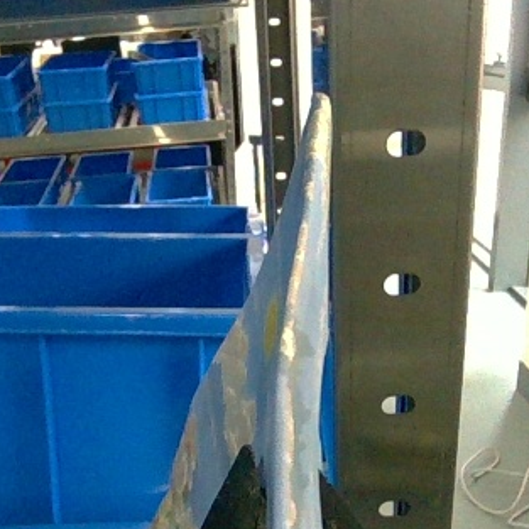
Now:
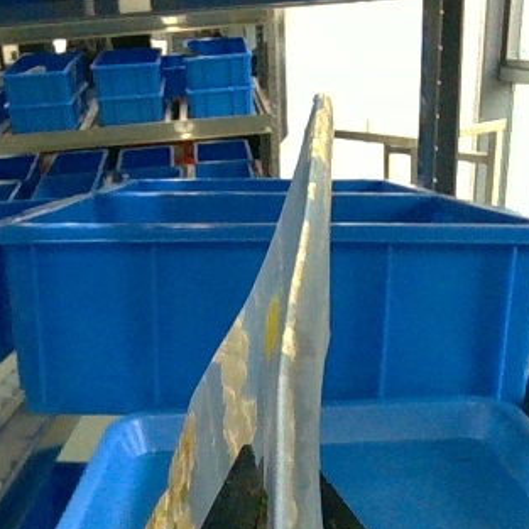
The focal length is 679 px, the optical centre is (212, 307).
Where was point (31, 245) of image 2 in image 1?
out of view
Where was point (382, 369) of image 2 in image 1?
[56, 470]
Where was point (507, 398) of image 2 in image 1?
hidden
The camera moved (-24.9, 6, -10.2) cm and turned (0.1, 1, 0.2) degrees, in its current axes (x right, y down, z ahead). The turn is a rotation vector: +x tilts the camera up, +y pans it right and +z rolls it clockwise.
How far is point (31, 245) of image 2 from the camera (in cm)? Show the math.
Same point in image 1: out of view, so can't triangulate
Depth ≈ 52.5 cm
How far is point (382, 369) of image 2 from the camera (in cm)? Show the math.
Same point in image 1: (56, 470)
Lens distortion: small
Without the rotation = (56, 470) rotated by (-0.1, -1, -0.2) degrees = (44, 473)
Shift in x = 44 - 382 = -338 px
Pixels from centre = 44 - 212 = -168 px
Depth = (focal length · move right - pixels from centre · move ahead) / shift = (679 · (-24.9) - (-168) · (-10.2)) / (-338) = (-16907.1 - 1713.6) / (-338) = -18620.7 / (-338) = 55.1 cm
